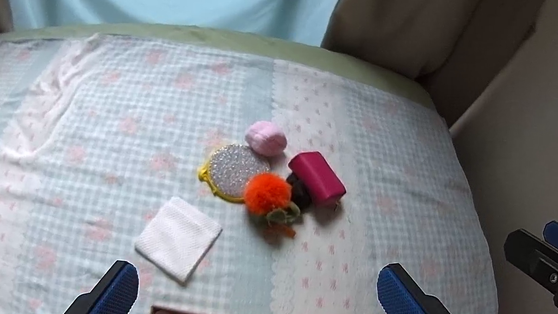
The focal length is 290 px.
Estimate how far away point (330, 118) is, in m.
0.611
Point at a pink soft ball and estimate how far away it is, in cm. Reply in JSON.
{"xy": [266, 137], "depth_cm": 48.3}
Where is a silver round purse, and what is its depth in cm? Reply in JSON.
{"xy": [234, 172], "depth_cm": 48.1}
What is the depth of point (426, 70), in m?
0.757
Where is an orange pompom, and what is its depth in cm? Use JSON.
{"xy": [267, 192], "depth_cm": 42.8}
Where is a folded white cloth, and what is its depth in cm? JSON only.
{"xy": [179, 245], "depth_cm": 41.6}
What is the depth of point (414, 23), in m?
0.624
